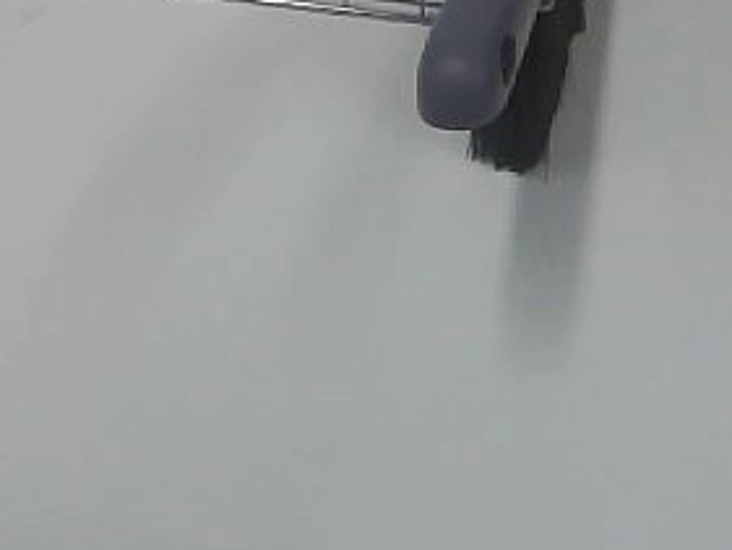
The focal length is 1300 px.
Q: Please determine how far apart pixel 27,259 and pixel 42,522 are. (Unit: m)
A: Roughly 0.128 m in a straight line.
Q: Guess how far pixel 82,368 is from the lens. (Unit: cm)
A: The camera is 47.4 cm from pixel 82,368.
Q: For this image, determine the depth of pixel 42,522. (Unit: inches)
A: Pixel 42,522 sits about 16.8 in away.
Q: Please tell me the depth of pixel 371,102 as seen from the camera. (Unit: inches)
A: I'd say 23.6 in.
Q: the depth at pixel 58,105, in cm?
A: The depth is 58.8 cm.
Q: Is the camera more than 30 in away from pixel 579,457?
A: No
